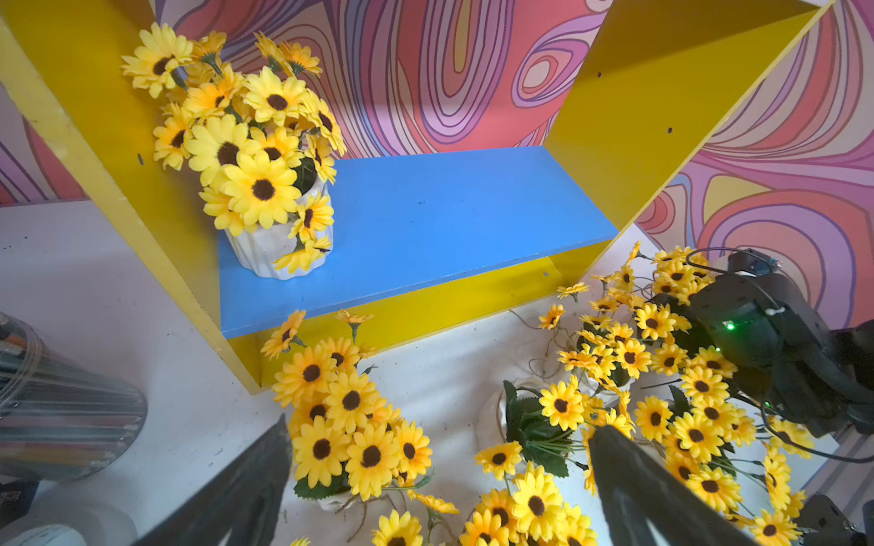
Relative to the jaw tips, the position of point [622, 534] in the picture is lower.
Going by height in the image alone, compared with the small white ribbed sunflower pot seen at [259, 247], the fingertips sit lower.
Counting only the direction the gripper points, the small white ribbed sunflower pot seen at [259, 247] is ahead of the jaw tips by 17 cm.
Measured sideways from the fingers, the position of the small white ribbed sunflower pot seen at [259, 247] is 15 cm left.
